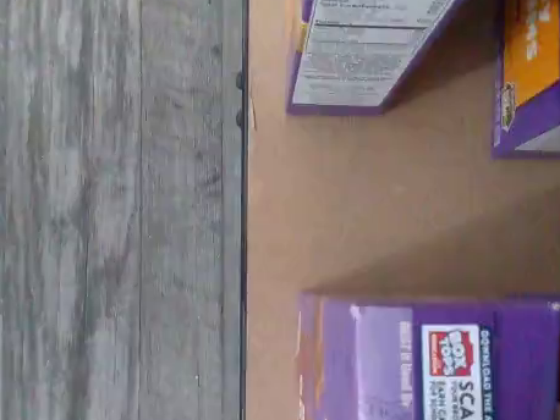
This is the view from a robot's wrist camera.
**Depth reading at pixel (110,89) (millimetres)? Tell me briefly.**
It's roughly 434 mm from the lens.

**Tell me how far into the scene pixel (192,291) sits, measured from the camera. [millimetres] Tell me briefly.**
Approximately 424 mm.

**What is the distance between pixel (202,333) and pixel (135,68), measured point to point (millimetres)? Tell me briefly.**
About 158 mm, straight-line.

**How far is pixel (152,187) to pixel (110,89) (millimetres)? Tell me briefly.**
Best guess: 61 mm.

